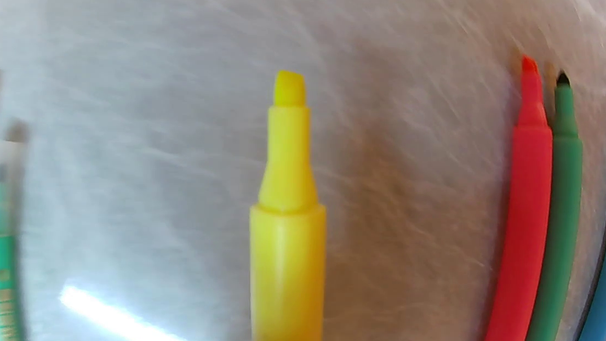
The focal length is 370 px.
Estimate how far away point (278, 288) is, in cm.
6.9
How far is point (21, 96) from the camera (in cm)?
11.6
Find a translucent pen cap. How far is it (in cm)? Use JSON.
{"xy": [3, 157], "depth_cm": 11.6}
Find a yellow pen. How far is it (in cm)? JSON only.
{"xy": [287, 221], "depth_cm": 6.8}
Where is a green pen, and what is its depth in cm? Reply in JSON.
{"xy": [565, 204], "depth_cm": 9.5}
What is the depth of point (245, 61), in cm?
11.3
